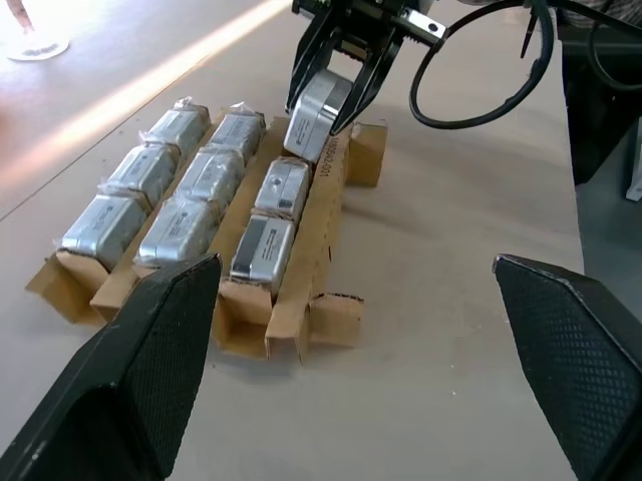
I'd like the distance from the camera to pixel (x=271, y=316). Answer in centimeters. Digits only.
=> 18.6
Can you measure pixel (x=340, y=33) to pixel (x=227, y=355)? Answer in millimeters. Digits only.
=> 191
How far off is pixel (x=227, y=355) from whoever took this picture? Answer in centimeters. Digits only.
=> 20.0
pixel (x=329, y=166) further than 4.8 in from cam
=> Yes
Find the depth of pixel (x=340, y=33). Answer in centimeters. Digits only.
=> 22.7
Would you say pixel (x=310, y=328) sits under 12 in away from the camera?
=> Yes
